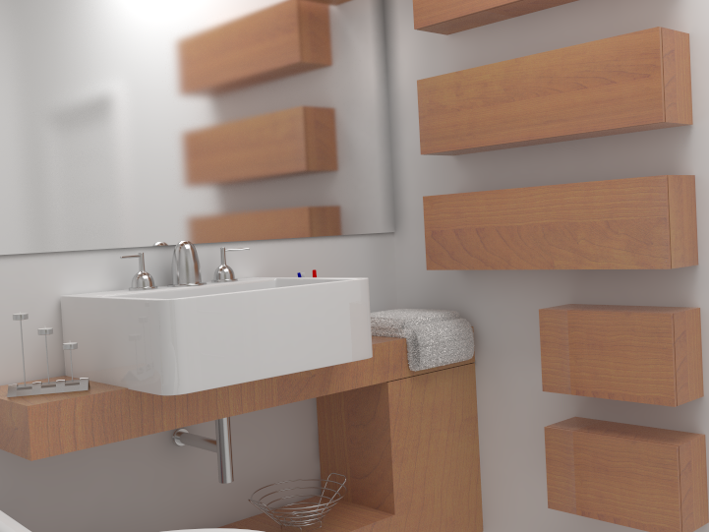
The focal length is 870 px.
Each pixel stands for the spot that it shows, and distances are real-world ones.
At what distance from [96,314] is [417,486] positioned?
1177 millimetres

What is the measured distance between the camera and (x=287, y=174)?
9.43 feet

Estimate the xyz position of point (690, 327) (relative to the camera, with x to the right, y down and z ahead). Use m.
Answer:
(0.90, 0.17, 2.33)

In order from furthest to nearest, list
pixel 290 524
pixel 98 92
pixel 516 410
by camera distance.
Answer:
pixel 516 410, pixel 290 524, pixel 98 92

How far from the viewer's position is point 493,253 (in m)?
2.67

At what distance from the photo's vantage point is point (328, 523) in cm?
266

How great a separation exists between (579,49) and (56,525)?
1.92m

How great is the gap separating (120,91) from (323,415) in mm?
1228

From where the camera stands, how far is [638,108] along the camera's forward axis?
228 cm

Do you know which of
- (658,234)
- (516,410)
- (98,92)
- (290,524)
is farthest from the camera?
(516,410)

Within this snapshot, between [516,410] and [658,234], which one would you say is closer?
[658,234]

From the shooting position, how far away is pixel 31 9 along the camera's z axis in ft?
7.57

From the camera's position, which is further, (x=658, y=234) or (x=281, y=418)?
(x=281, y=418)

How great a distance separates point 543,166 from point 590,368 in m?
0.66

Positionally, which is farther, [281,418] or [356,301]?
[281,418]

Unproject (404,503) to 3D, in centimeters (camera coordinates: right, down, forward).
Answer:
(16, 75, 274)

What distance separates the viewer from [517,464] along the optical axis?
9.39 ft

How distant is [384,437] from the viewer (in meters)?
2.72

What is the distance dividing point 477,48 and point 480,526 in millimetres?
1615

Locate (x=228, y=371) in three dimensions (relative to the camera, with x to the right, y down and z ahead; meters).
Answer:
(-0.30, 0.25, 2.07)

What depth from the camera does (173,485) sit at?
8.51 feet

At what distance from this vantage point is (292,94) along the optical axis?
289cm

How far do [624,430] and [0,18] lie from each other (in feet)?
6.64
